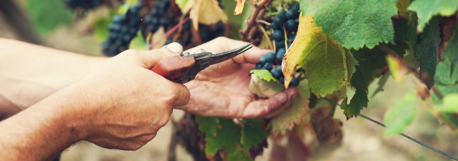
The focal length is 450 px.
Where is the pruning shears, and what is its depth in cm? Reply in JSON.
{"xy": [193, 63], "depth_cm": 50.9}
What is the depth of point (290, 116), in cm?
61.5
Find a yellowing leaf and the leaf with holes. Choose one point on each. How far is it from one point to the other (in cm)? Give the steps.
Yellowing leaf: pixel (315, 58), depth ≈ 53.7 cm
Leaf with holes: pixel (363, 79), depth ≈ 52.9 cm
Offset in the image plane ≈ 6.0 cm
Depth offset = 53.7 − 52.9 = 0.8 cm
Straight-line distance = √(offset in the image plane² + depth offset²) = √(6.0² + 0.8²) = 6.1 cm
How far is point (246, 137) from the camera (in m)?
0.689
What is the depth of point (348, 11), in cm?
45.0
